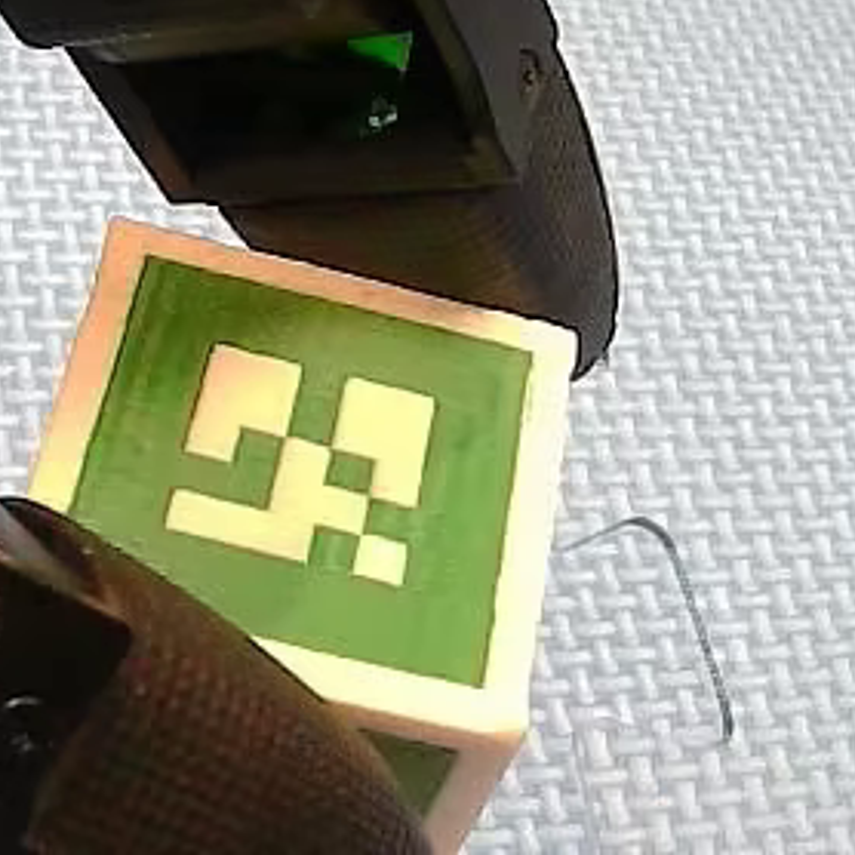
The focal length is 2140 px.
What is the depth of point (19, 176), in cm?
26.8
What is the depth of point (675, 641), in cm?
23.6
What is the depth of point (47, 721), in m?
0.083
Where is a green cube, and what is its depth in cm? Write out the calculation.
Location: (327, 447)
Edge pixels: (38, 475), (540, 598)
Span in the image = sqrt((540 - 38)^2 + (598 - 475)^2) = 517 px
Real span ≈ 2.1 cm
Distance from the camera = focal length * real span / span in the image = 2140 * 2.1 / 517 = 8.7 cm
